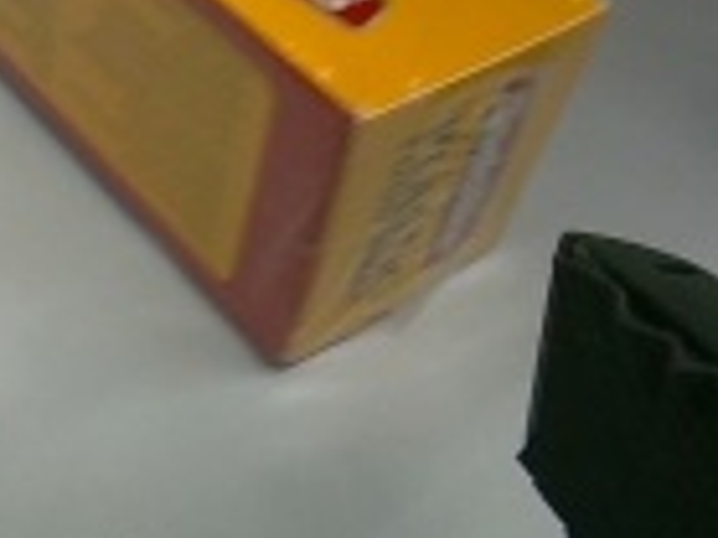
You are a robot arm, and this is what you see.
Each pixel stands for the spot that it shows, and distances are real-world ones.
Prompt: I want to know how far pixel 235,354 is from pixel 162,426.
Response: That's roughly 18 mm.

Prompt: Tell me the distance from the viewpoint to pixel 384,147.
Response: Roughly 154 mm.

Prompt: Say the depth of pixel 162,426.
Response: Pixel 162,426 sits about 171 mm away.

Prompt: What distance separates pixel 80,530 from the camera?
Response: Roughly 157 mm.

